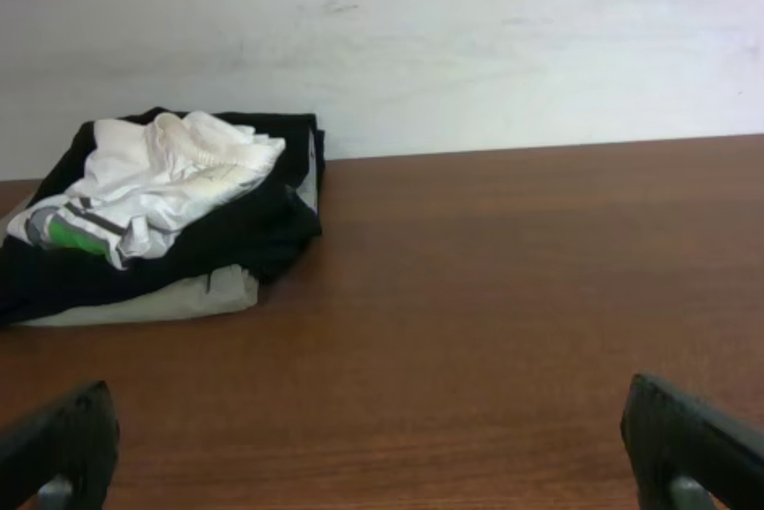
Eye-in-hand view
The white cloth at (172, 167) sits 41.9 cm from the gripper's fingertips.
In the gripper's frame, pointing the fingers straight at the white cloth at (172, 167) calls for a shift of 17.9 cm left and 9.1 cm down.
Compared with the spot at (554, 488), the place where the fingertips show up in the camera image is higher.
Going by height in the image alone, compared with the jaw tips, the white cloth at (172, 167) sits higher.
